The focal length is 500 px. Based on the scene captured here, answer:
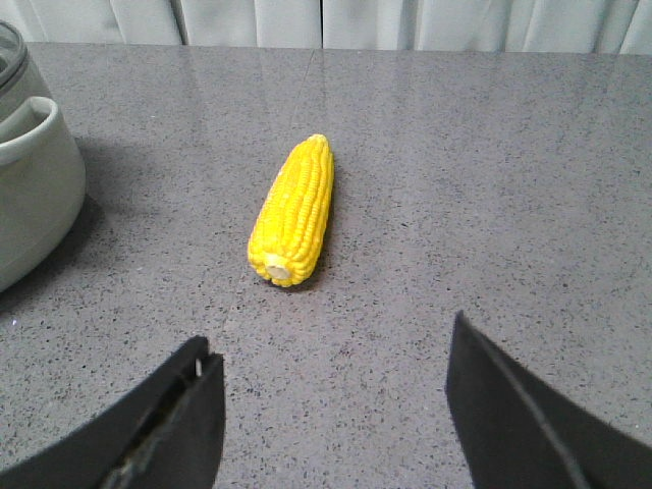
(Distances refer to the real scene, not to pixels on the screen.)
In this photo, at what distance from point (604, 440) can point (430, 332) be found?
274mm

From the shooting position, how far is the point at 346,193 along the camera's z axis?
18.03 inches

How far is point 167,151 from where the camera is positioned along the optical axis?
51.6cm

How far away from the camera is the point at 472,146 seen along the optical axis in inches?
20.03

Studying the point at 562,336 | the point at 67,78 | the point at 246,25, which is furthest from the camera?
the point at 246,25

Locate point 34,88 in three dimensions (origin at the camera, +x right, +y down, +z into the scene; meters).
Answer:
(-0.200, -0.100, 0.350)

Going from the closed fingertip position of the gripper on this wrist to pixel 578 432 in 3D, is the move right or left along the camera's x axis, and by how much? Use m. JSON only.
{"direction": "right", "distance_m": 0.033}

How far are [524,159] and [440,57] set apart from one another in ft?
0.80

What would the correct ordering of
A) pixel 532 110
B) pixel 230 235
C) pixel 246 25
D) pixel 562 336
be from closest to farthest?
pixel 562 336, pixel 230 235, pixel 532 110, pixel 246 25

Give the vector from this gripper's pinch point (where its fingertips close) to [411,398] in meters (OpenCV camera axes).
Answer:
(0.050, 0.068, 0.187)

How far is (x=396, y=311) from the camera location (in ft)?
1.16

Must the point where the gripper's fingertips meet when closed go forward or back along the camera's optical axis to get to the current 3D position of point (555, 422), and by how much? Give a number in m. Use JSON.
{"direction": "back", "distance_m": 0.042}

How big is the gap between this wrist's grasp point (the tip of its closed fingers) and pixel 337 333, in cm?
22.8

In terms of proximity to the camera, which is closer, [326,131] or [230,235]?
[230,235]

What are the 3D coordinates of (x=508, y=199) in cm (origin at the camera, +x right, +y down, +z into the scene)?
(16.3, -2.9, 44.3)

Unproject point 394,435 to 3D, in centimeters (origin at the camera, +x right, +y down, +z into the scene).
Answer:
(4.1, 11.5, 28.7)

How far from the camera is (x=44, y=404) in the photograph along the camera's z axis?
1.013 feet

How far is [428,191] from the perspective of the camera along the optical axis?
455 millimetres

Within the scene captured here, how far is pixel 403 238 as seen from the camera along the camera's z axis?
409 mm

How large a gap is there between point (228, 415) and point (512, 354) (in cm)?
18.3

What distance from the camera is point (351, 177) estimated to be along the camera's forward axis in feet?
1.56

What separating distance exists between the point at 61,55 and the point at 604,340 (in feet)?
2.41

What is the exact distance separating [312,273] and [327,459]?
5.56 inches

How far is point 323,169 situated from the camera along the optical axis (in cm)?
42.1

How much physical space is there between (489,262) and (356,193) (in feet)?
0.44

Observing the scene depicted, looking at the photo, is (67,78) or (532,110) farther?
(67,78)

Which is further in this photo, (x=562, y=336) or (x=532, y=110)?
(x=532, y=110)
